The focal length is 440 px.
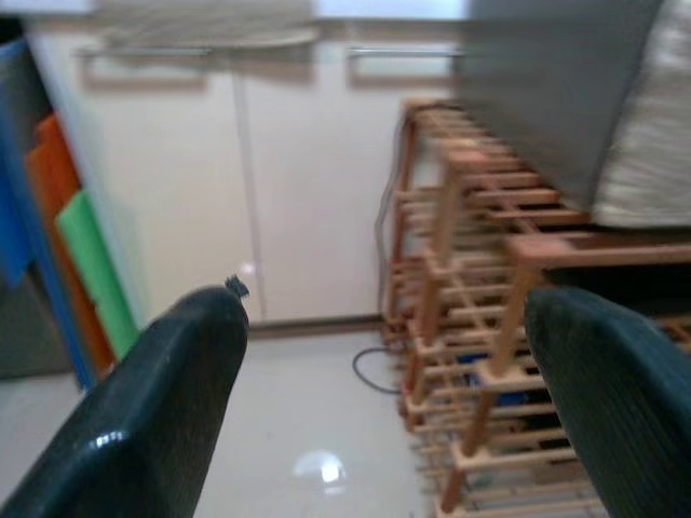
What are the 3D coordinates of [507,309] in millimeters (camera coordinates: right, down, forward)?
(155, 45, 430)

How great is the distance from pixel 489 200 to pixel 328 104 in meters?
0.410

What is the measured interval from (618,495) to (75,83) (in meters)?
0.865

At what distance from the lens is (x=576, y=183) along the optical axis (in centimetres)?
43.0

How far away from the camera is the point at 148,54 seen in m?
0.682

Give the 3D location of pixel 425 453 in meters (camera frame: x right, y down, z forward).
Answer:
(0.153, 0.378, 0.875)

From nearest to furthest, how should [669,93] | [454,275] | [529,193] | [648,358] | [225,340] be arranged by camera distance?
[648,358], [225,340], [669,93], [529,193], [454,275]

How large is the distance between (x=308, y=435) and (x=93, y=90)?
74.2 cm

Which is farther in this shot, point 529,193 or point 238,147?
point 238,147

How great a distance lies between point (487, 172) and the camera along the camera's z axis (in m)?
0.560

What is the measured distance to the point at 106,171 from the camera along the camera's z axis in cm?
80.1

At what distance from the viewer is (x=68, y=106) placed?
72.6cm

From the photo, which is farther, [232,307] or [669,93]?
[669,93]

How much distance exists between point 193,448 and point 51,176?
863 mm

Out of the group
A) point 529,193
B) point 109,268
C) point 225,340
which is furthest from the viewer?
point 109,268

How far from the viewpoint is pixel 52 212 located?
77.3 cm

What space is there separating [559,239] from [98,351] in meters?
0.941

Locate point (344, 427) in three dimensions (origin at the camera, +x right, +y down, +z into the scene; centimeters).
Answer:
(-0.8, 34.1, 91.5)

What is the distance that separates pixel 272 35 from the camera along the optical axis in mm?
679

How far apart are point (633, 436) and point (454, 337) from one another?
2.360 feet

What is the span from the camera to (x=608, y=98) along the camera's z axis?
0.374 metres

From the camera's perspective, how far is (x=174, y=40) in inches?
26.44

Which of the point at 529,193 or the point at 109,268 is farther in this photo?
the point at 109,268
